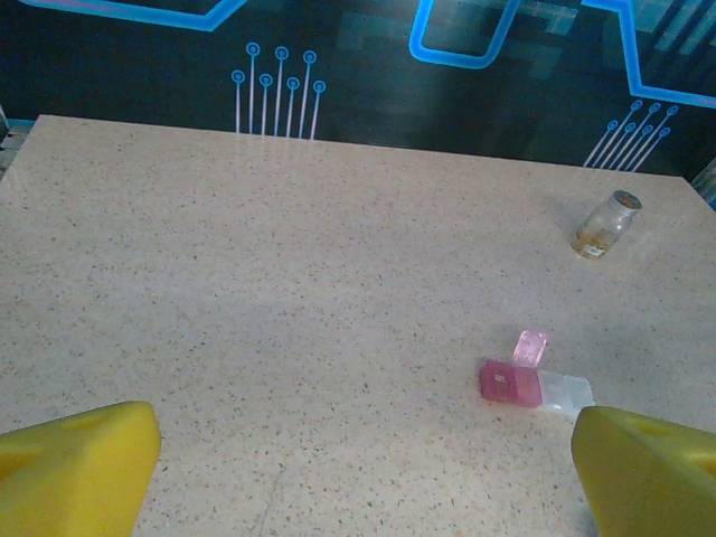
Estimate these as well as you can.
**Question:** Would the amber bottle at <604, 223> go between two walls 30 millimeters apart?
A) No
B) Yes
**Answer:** A

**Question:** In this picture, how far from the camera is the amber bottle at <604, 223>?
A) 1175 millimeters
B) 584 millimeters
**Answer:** B

